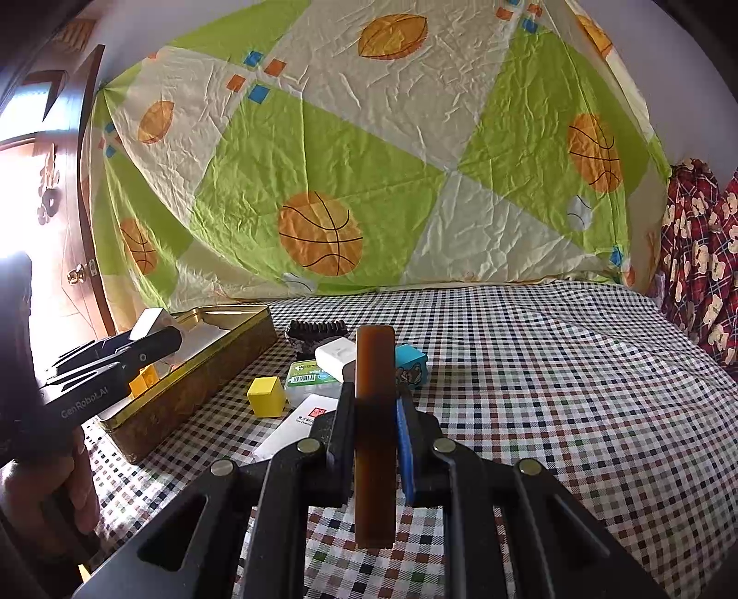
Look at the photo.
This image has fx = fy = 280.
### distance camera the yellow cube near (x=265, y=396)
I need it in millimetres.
229

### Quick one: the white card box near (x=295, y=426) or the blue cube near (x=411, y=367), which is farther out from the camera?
blue cube

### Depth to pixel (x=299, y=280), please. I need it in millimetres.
533

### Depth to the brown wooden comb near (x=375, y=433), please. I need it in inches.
4.0

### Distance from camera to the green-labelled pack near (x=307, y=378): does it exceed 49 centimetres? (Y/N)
N

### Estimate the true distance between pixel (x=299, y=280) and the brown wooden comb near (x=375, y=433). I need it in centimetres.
47.0

